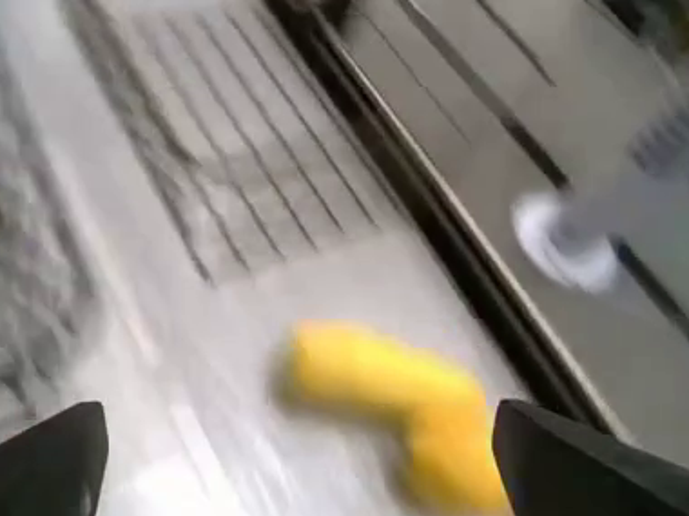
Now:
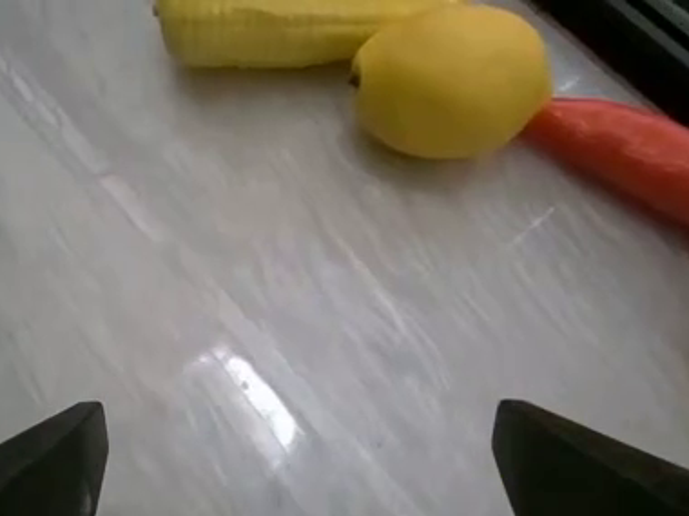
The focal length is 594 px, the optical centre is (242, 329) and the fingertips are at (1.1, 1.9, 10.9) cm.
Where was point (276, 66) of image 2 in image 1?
[346, 413]
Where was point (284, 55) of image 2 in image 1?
[355, 412]
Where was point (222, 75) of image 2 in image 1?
[305, 400]
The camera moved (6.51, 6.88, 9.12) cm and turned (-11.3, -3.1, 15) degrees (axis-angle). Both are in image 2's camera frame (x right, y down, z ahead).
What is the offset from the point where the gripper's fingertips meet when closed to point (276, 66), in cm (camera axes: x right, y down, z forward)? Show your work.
Same point in image 1: (346, 413)
Lens distortion: small
Corrected for the turn = (346, 413) rotated by (11.3, 3.1, -15) degrees = (382, 263)
Disparity in y = 263 - 66 = 197 px
Pixels from centre = 263 - 329 = -66 px
Depth = (focal length * move down - pixels from centre * move ahead) / disparity = (594 * 6.88 - (-66) * 9.12) / 197 = (4086.72 - (-601.92)) / 197 = 4688.64 / 197 = 23.8 cm
Right of the camera = (x - centre x) * depth / focal length = (276 - 242) * 23.8 / 594 = 1.4 cm
Down from the camera = (y - centre y) * depth / focal length = (66 - 329) * 23.8 / 594 = -10.5 cm
From the fingertips = (right, down, depth) - fingertips = (1.4, -10.5, 23.8) - (1.1, 1.9, 10.9) = (0.3, -12.4, 12.9) cm
If I closed now, would that point be between the fingertips? no
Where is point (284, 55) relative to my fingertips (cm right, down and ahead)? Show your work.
Same point in image 1: (355, 412)
Lens distortion: small
Corrected for the turn = (355, 412) rotated by (11.3, 3.1, -15) degrees = (391, 259)
Disparity in y = 259 - 55 = 204 px
Pixels from centre = 259 - 329 = -70 px
Depth = (focal length * move down - pixels from centre * move ahead) / disparity = (594 * 6.88 - (-70) * 9.12) / 204 = (4086.72 - (-638.4)) / 204 = 4725.12 / 204 = 23.2 cm
Right of the camera = (x - centre x) * depth / focal length = (284 - 242) * 23.2 / 594 = 1.6 cm
Down from the camera = (y - centre y) * depth / focal length = (55 - 329) * 23.2 / 594 = -10.7 cm
From the fingertips = (right, down, depth) - fingertips = (1.6, -10.7, 23.2) - (1.1, 1.9, 10.9) = (0.5, -12.6, 12.3) cm
If I closed now, would that point be between the fingertips? no
